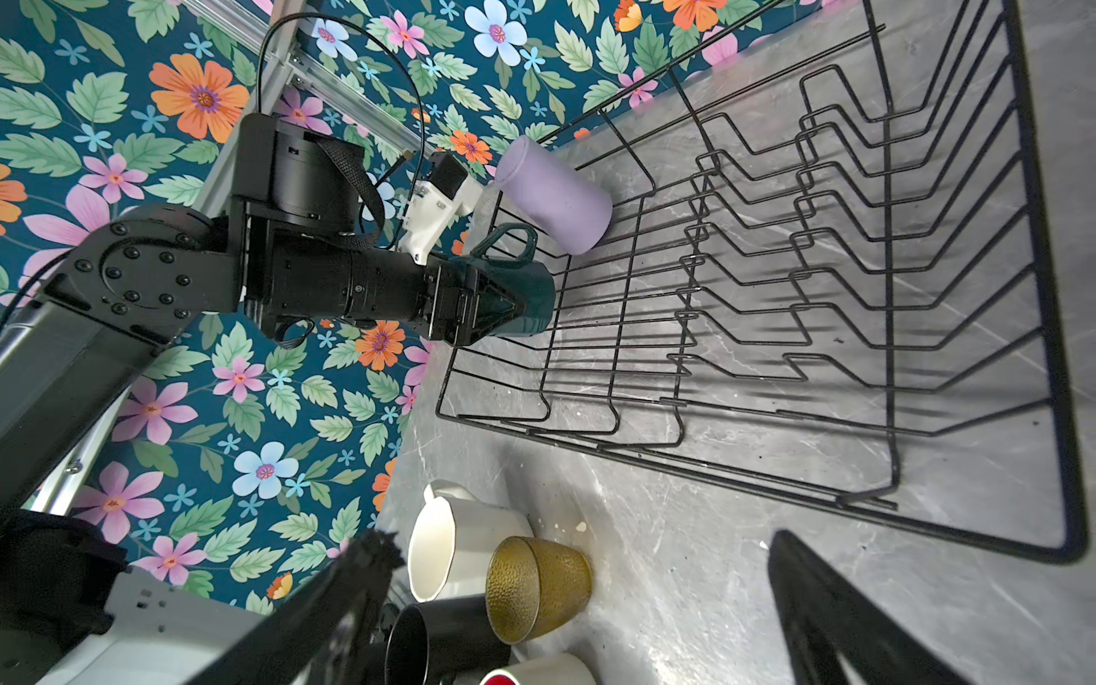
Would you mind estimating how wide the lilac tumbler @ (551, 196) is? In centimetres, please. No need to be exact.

7 centimetres.

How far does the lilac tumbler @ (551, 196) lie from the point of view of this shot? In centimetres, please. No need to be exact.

43 centimetres.

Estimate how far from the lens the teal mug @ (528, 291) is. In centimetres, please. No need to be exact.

40 centimetres.

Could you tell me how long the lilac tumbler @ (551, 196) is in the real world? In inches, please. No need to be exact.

6 inches.

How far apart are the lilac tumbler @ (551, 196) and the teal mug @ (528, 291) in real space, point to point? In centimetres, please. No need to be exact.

11 centimetres.

